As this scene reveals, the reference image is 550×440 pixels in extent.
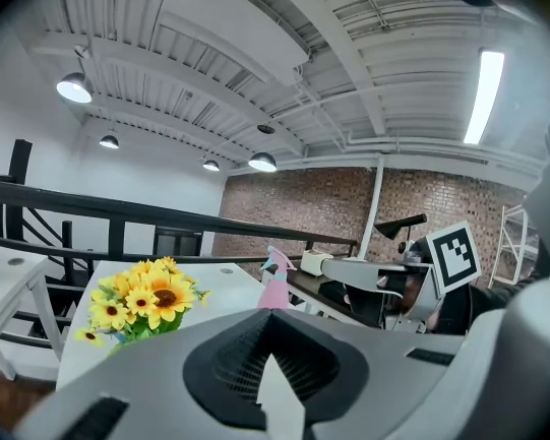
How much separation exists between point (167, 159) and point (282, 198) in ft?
13.162

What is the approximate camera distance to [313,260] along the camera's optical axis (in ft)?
2.926

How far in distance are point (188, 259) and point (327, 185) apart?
137.79 inches

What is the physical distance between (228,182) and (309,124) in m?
4.092

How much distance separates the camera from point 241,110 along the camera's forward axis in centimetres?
245.8

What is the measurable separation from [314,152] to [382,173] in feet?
5.977

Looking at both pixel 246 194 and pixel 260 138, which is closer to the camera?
pixel 260 138

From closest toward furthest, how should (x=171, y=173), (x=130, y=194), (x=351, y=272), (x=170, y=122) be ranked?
(x=351, y=272)
(x=170, y=122)
(x=130, y=194)
(x=171, y=173)

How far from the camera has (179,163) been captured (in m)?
4.630

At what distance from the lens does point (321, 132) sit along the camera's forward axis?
10.505 ft

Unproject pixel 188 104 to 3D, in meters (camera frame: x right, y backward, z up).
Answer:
(-1.801, -2.606, 2.508)

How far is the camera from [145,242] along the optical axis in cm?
428.9

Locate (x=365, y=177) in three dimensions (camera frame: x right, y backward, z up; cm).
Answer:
(201.2, -312.8, 97.5)

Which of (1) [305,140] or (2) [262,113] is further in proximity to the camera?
(1) [305,140]

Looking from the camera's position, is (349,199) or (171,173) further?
(171,173)

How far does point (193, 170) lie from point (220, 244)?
9.589ft

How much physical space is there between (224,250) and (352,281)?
562.4 centimetres

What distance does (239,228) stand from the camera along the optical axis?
94.5 centimetres

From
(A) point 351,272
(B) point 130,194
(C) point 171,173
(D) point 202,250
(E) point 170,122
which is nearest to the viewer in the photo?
(A) point 351,272

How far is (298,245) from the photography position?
357.2 cm

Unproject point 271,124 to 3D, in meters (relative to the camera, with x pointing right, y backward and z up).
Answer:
(-0.055, -3.006, 2.033)

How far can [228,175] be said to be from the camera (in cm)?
607.6

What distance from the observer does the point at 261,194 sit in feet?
15.738
